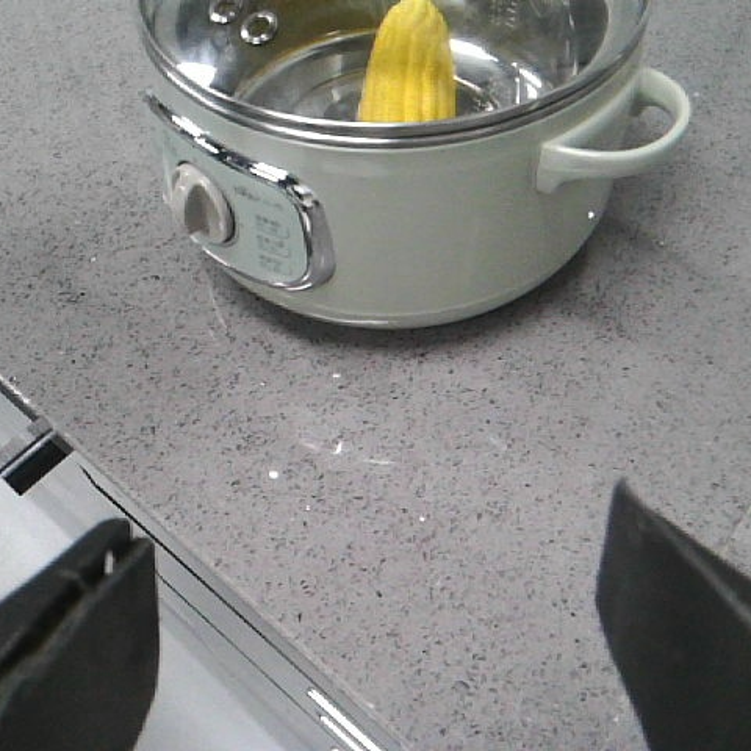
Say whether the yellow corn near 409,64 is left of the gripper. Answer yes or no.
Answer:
No
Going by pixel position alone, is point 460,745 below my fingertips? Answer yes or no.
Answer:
Yes.
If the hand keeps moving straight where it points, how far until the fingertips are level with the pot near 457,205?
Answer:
Approx. 22.6 centimeters.
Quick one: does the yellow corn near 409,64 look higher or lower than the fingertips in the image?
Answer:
In the image, the yellow corn near 409,64 appears higher than the fingertips.
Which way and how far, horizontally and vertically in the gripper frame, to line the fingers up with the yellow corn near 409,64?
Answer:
Go 2.1 centimeters right and 7.2 centimeters up.
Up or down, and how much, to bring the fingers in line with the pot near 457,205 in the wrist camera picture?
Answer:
Move 1.7 centimeters up.
